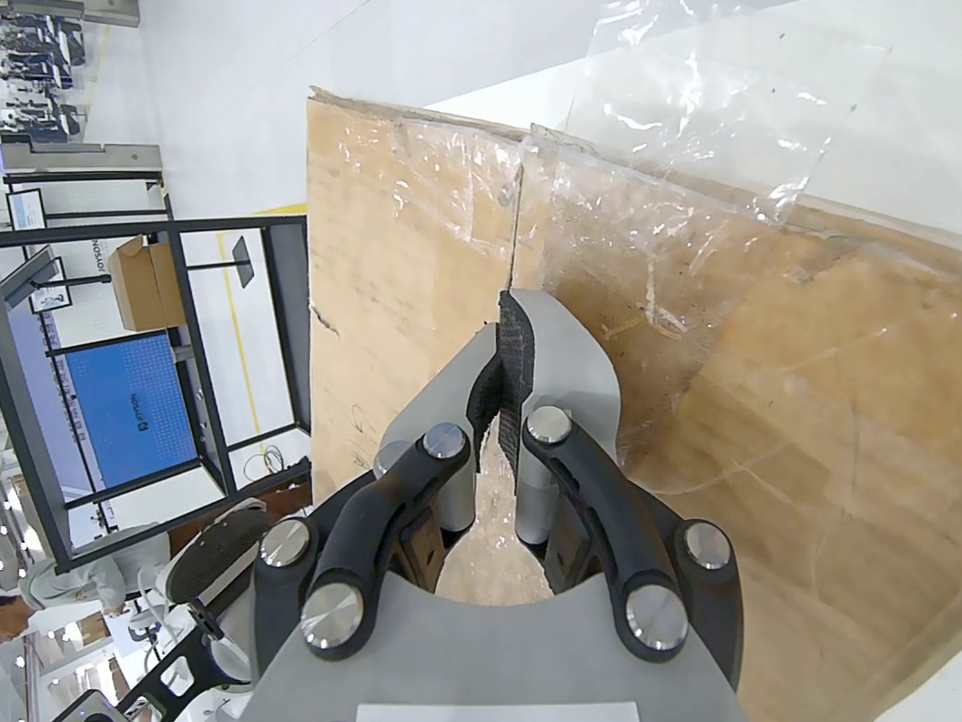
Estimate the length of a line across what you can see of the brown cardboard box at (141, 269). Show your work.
True size ≈ 21.6 cm
Edge pixels: (134, 238), (154, 328)
Apparent size = √((154 - 134)² + (328 - 238)²) = 92 px
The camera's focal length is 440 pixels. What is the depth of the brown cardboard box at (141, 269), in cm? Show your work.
Depth = focal length × true size / apparent size = 440 × 21.6 / 92 = 103.3 cm
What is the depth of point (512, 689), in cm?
5.0
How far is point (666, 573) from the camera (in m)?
0.060
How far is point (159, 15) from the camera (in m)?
2.671
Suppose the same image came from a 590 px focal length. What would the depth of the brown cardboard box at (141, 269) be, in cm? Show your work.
Depth = focal length × true size / apparent size = 590 × 21.6 / 92 = 138.5 cm
